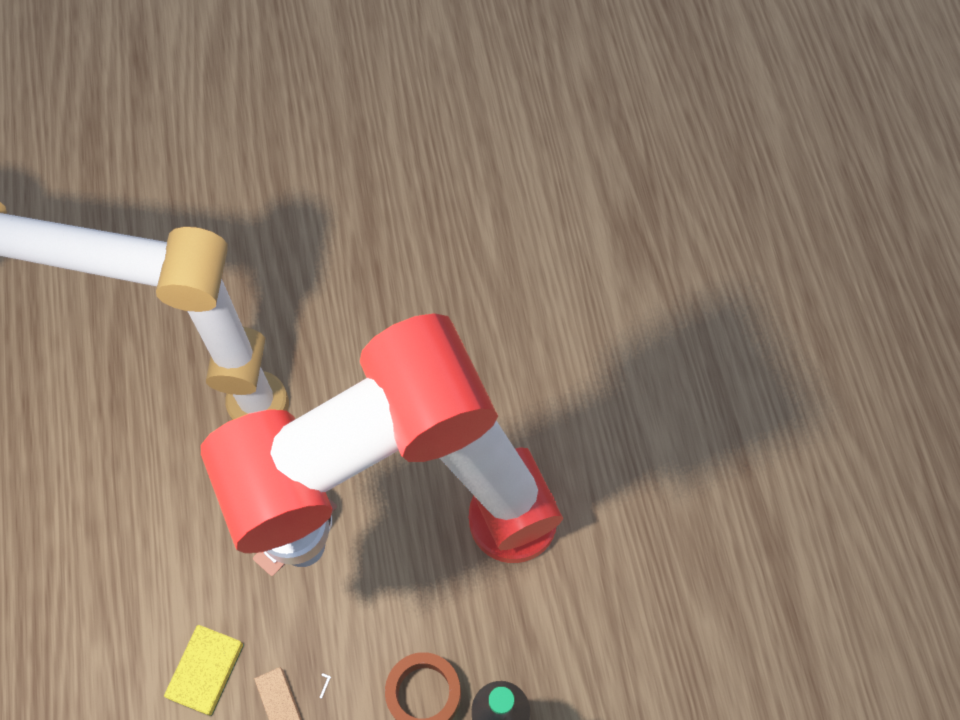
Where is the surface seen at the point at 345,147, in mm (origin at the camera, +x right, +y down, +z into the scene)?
(-241, -381, 2025)

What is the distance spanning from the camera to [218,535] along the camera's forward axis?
1.740 m

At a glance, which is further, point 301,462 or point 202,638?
point 202,638

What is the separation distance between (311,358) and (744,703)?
85.8 centimetres

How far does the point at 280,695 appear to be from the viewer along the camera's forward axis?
1614 millimetres

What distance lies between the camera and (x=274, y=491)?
43.83 inches

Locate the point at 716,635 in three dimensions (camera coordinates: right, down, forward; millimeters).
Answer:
(350, 408, 1672)

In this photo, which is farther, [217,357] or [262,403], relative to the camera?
[262,403]

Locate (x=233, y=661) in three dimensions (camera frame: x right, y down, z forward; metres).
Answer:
(-0.359, 0.439, 1.644)

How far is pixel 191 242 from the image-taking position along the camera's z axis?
137.6 cm

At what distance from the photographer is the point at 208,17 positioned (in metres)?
2.146

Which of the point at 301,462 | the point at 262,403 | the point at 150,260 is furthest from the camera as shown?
the point at 262,403

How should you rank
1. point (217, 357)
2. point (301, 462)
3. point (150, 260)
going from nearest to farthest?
point (301, 462)
point (150, 260)
point (217, 357)

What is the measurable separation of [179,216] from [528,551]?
851 millimetres

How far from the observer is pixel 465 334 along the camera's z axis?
1.874m

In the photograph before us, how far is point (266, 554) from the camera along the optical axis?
1.332m

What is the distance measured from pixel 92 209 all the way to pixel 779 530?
1278mm

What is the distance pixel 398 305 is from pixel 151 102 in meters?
0.625

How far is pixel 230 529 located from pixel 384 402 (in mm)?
206

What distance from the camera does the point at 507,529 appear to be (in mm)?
1581

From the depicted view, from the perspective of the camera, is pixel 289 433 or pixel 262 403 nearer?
pixel 289 433

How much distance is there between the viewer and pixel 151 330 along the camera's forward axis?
188.2 centimetres

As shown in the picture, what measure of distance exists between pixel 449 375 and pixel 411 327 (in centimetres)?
6.3
